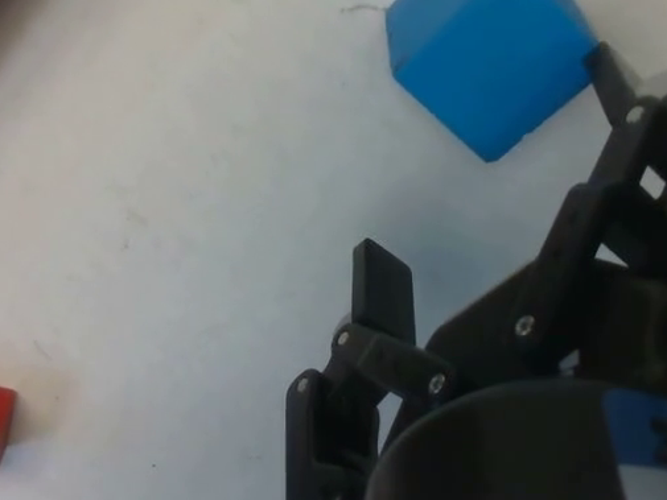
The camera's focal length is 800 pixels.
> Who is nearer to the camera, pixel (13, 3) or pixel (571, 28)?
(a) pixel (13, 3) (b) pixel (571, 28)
b
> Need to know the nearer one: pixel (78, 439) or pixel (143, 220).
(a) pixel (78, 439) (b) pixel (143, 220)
b
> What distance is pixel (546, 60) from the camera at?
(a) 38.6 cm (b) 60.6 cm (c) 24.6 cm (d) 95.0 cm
c
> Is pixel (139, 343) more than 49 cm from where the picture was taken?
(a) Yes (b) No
b
